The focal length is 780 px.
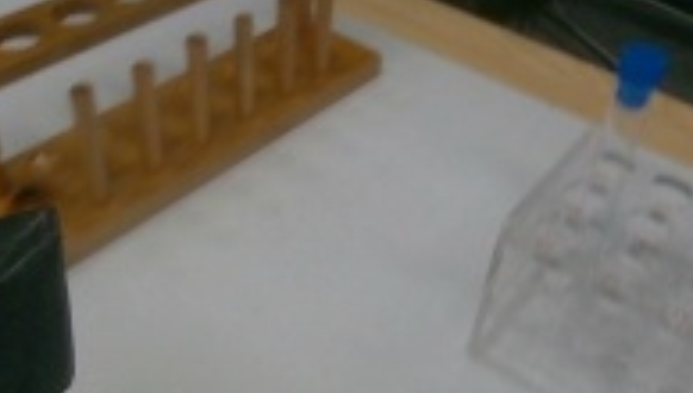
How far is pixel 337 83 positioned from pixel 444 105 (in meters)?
0.07

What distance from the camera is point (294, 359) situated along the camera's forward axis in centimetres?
31.1

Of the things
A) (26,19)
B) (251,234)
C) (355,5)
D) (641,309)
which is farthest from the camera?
(355,5)

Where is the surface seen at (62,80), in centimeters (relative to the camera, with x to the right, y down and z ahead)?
(-16.3, -6.7, 45.0)

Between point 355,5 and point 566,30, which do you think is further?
point 566,30

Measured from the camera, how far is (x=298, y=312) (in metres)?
0.33

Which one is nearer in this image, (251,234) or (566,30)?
(251,234)

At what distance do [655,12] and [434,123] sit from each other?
170.7cm

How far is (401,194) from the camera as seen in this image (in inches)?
15.38

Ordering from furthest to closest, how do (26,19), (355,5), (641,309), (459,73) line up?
(355,5) > (459,73) > (26,19) > (641,309)

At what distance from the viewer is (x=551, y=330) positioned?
0.31 metres

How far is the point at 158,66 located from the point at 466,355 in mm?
266

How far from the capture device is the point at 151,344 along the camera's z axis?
0.31 m

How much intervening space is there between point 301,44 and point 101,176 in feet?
0.52

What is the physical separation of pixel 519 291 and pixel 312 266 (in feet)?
0.32

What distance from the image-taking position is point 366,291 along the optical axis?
0.34m

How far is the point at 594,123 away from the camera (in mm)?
486

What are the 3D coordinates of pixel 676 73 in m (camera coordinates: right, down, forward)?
(0.735, -0.275, 1.704)

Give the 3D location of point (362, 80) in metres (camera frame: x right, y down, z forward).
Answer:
(0.010, -0.069, 0.460)

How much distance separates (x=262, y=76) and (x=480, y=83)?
0.13m

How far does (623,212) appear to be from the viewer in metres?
0.28

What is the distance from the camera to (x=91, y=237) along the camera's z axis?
340 millimetres

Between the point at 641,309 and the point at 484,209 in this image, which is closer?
the point at 641,309
